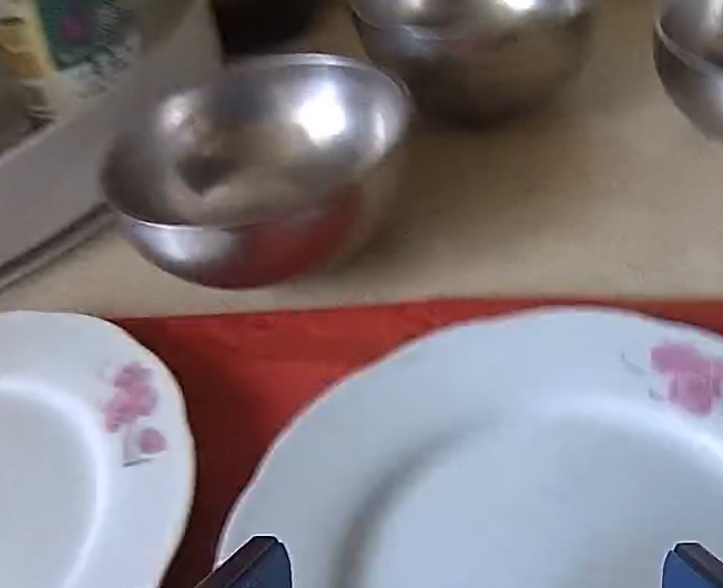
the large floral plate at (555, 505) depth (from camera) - 8.8 inches
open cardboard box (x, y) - Open cardboard box not found
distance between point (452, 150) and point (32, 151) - 7.7 inches
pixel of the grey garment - Not visible
